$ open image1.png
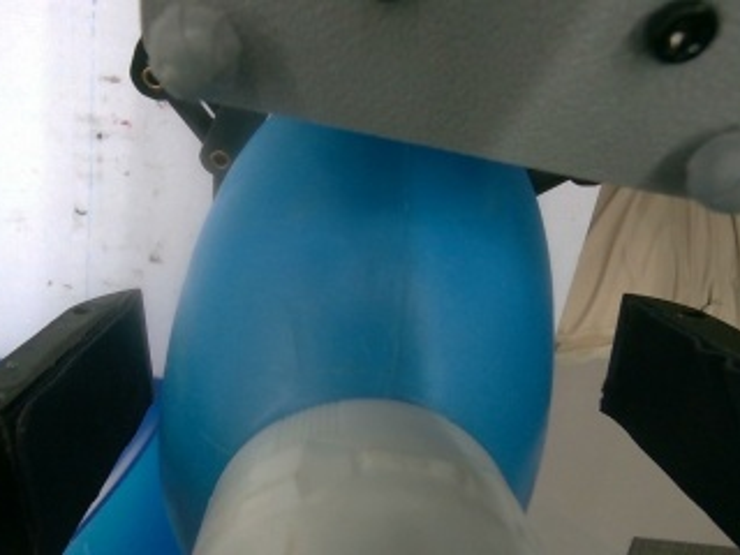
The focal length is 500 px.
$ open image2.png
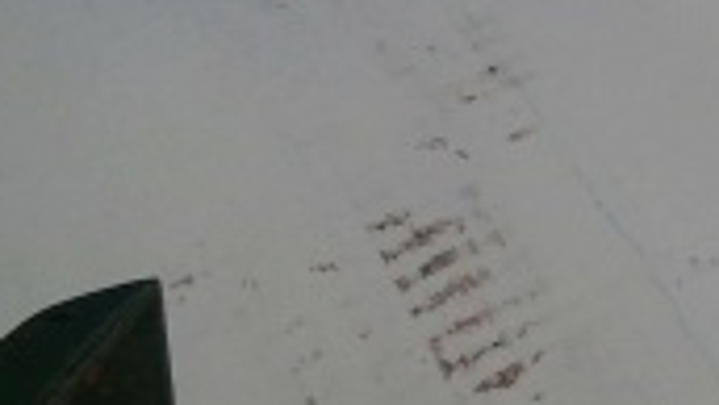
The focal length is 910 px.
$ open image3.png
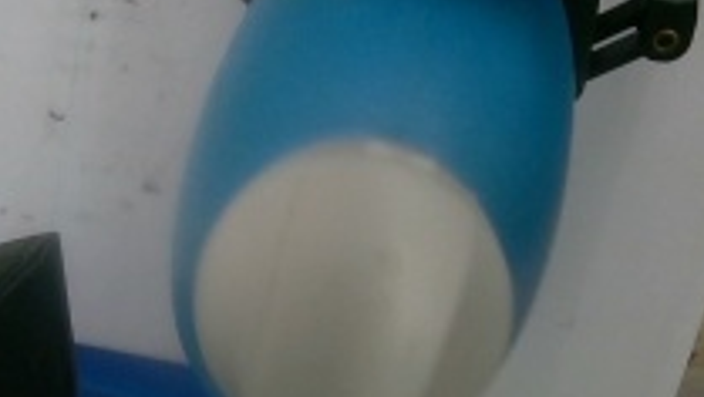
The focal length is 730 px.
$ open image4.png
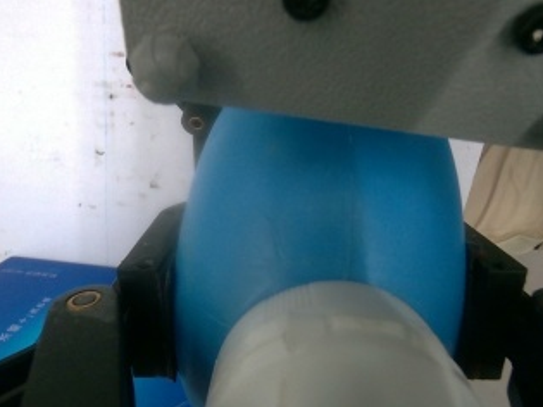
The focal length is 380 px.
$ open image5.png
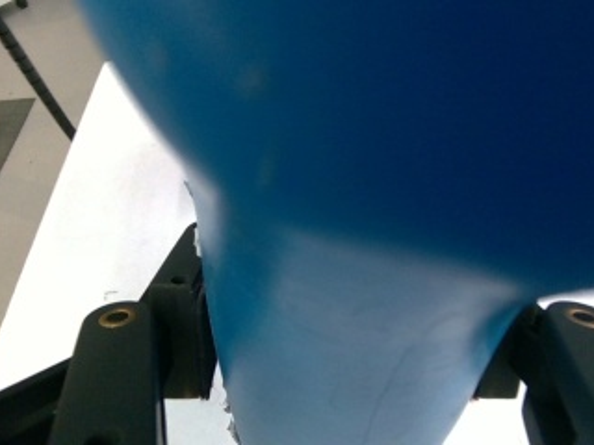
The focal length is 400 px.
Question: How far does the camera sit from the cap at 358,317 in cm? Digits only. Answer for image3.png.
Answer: 8.1

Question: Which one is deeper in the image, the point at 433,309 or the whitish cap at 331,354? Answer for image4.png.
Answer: point at 433,309

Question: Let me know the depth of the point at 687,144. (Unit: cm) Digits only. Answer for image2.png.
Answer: 32.0

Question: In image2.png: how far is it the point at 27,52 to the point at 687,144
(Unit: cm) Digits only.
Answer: 24.2

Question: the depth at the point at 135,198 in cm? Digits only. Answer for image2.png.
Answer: 31.5

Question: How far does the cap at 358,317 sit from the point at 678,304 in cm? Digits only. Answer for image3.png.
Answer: 30.3

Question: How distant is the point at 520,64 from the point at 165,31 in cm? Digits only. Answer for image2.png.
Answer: 13.3

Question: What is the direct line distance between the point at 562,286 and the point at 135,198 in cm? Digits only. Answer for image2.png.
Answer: 14.4

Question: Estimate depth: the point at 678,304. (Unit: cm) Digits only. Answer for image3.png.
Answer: 34.1

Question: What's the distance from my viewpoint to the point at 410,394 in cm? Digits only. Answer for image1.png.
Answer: 6.8

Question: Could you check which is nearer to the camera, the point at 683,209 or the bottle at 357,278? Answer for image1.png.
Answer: bottle at 357,278

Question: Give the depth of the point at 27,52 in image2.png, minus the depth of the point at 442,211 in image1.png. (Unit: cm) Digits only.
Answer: 28.0

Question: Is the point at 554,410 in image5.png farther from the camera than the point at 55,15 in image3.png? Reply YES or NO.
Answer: NO

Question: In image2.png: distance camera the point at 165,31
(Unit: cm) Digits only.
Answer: 35.7

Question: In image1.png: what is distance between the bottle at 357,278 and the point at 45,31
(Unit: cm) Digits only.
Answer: 28.8

